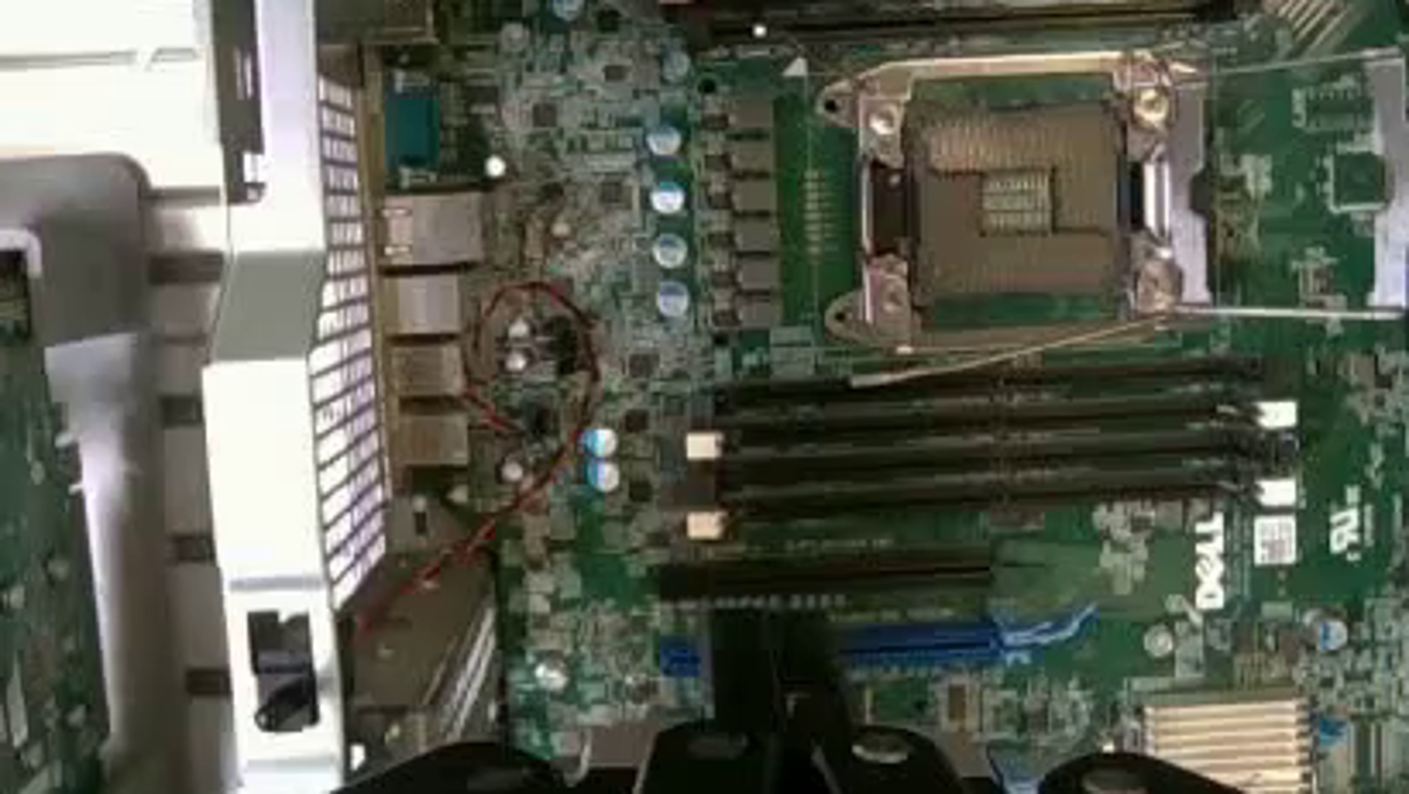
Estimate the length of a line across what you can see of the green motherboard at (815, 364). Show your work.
Physical span ~ 25.3 cm
Edge pixels: (460, 366), (1408, 361)
Apparent span = sqrt((1408 - 460)**2 + (366 - 361)**2) = 948 px
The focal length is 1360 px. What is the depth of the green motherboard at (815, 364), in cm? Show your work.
Distance = focal length * physical span / apparent span = 1360 * 25.3 / 948 = 36.3 cm
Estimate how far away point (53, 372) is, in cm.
37.7
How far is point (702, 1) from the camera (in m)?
0.338
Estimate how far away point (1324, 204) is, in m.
0.355
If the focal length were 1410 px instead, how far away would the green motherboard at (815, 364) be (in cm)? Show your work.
Distance = focal length * physical span / apparent span = 1410 * 25.3 / 948 = 37.6 cm
